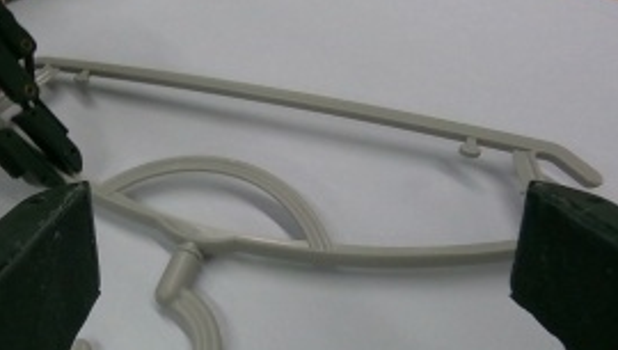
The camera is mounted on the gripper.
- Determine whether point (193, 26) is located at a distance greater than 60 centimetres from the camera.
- No
